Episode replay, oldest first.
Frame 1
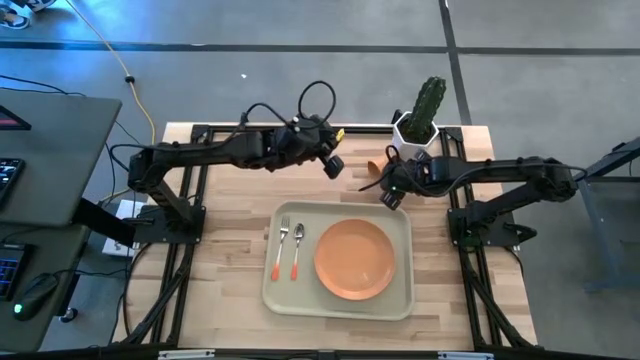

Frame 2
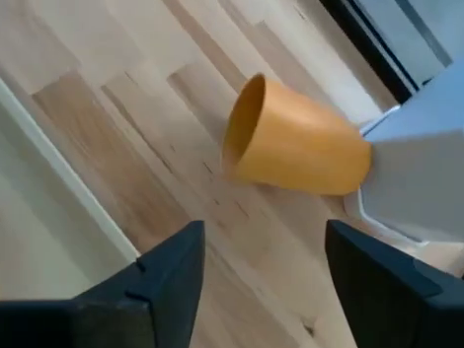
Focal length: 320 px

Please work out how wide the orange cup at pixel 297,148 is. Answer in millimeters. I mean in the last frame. 68
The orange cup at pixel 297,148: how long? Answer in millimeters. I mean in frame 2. 116
